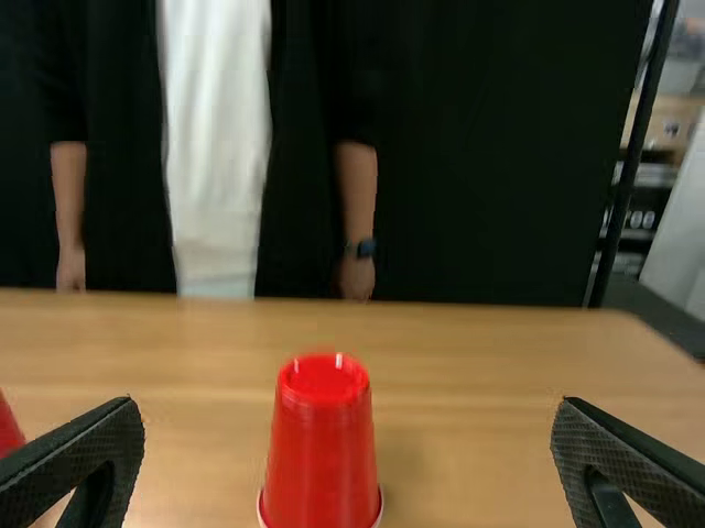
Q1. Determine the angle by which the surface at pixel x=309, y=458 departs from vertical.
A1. Approximately 8°.

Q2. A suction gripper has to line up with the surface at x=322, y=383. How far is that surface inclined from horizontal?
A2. Approximately 1°.

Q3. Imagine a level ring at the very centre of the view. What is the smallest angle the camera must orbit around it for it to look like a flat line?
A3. Approximately 20°.

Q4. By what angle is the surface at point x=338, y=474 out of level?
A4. Approximately 83°.

